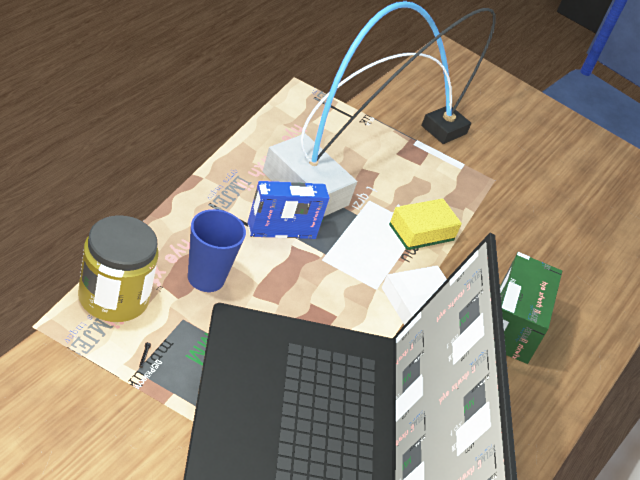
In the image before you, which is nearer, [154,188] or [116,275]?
[116,275]

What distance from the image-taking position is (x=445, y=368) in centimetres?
126.0

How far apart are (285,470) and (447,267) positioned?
449 mm

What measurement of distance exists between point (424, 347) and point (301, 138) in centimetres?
38.0

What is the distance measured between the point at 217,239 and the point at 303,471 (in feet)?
1.107

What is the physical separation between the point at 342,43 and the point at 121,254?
2.379 metres

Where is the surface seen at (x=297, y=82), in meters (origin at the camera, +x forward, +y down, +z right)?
(1.797, -0.256, -0.037)

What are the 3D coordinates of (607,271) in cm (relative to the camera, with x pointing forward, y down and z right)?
(164.9, 4.7, 42.8)

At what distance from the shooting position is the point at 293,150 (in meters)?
1.589

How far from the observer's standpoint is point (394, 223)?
1.588 metres

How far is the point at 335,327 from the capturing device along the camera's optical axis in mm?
1419

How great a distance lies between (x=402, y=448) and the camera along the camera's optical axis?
1.278 meters

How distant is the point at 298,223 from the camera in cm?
151.5

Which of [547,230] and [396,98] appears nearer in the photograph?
[547,230]

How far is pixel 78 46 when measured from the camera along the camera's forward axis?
126.40 inches

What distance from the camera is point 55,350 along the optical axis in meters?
1.301

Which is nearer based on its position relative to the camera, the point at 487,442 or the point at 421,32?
the point at 487,442
